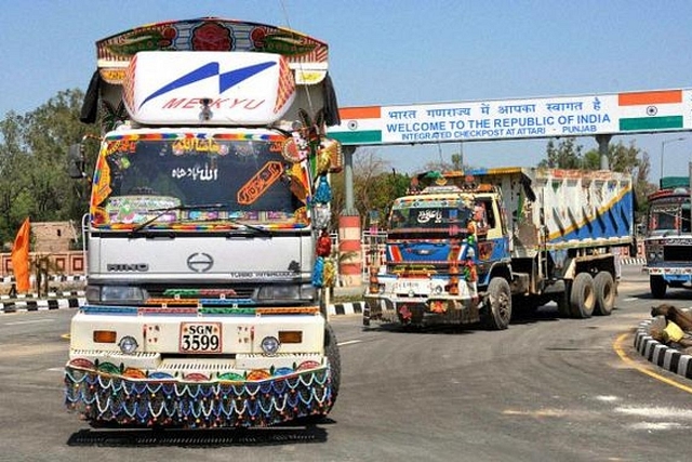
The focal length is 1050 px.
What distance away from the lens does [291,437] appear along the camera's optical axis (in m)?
8.70

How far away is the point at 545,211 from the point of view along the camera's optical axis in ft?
67.9

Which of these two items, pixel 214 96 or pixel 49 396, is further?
pixel 49 396

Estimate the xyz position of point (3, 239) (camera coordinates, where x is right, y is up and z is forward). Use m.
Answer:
(-20.39, -0.52, 62.28)

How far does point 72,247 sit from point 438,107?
2444 centimetres

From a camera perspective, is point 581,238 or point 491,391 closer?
point 491,391

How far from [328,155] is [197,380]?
2303 millimetres

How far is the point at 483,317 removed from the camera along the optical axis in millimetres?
19391

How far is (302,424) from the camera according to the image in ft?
30.6

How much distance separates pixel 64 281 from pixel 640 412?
2893cm

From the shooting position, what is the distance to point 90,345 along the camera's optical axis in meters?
8.11

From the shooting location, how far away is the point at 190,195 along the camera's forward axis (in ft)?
27.8

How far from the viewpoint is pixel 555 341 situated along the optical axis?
17.5m

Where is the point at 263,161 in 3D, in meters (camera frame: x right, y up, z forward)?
(-0.68, 0.57, 8.61)

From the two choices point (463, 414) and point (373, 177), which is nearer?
point (463, 414)

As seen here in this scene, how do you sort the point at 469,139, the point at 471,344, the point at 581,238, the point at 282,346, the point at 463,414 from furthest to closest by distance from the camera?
the point at 469,139, the point at 581,238, the point at 471,344, the point at 463,414, the point at 282,346

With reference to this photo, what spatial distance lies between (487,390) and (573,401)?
4.00 feet

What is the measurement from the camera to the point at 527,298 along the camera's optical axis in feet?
73.6

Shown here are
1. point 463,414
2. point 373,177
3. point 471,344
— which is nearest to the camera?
point 463,414

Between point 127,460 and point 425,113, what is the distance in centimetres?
2669

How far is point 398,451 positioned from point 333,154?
2.64 m

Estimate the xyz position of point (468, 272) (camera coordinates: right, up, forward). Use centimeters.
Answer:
(214, -72, 1825)

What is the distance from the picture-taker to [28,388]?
1177cm
